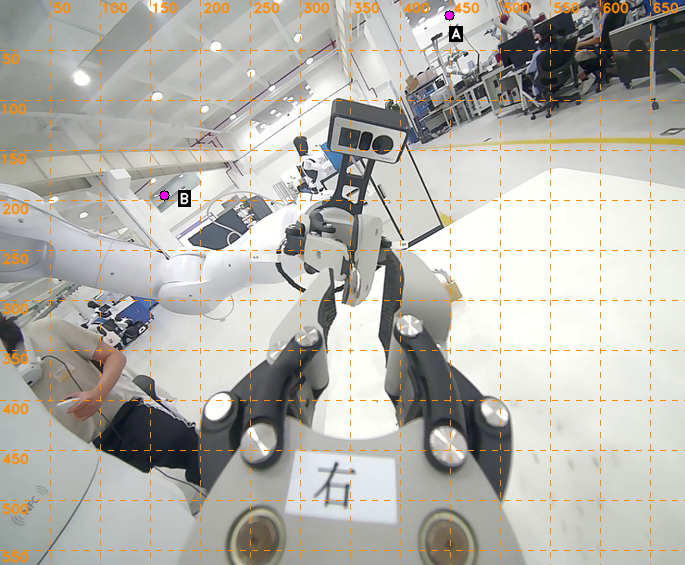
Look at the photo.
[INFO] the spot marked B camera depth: 589 centimeters
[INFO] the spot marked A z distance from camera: 512 centimeters
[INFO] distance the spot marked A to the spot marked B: 759 centimeters
